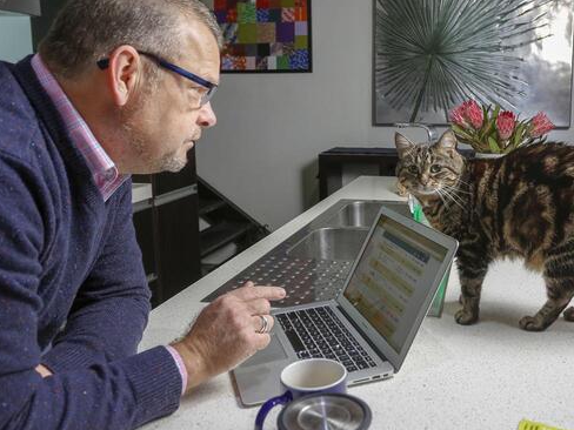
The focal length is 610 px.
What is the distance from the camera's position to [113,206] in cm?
115

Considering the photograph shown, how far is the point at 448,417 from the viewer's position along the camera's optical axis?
902mm

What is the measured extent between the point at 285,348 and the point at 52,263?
0.45m

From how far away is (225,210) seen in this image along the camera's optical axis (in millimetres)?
4483

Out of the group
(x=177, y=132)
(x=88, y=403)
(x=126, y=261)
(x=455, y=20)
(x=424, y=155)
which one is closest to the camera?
(x=88, y=403)

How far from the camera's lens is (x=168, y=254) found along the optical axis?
3.54 m

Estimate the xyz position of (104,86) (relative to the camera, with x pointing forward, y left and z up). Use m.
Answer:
(0.91, 0.27, 0.19)

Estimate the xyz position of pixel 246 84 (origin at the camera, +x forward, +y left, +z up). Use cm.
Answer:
(428, 28, 92)

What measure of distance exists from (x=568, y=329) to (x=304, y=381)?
0.67 metres

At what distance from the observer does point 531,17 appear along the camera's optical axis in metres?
3.78

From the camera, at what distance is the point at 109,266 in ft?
3.99

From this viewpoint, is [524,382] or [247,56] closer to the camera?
[524,382]

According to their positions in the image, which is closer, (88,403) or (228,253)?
(88,403)

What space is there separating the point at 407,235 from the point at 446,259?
6.7 inches

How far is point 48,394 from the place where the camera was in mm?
766

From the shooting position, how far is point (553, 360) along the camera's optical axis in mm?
1092

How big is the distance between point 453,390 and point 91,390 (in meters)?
0.56

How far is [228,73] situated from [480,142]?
8.03ft

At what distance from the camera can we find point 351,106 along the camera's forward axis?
4157 millimetres

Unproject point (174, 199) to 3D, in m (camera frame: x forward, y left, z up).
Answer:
(3.55, 0.65, 0.09)

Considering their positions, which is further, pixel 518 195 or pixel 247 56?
pixel 247 56

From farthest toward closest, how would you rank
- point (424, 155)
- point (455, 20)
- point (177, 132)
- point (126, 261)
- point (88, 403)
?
point (455, 20), point (424, 155), point (126, 261), point (177, 132), point (88, 403)

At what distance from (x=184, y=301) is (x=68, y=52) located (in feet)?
2.32
